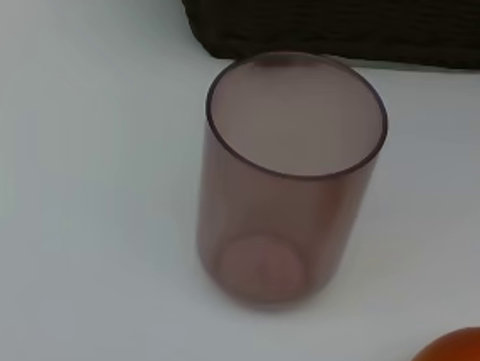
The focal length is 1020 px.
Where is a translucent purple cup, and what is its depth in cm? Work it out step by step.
Pixel: (298, 127)
Edges: (283, 304), (300, 54)
Size in the image = √((300 − 283)² + (304 − 54)²) = 251 px
True size ≈ 10.7 cm
Depth = focal length × true size / size in the image = 1020 × 10.7 / 251 = 43.5 cm
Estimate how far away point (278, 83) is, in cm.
42.4
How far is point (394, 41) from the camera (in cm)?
53.7
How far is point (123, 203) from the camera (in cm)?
49.5
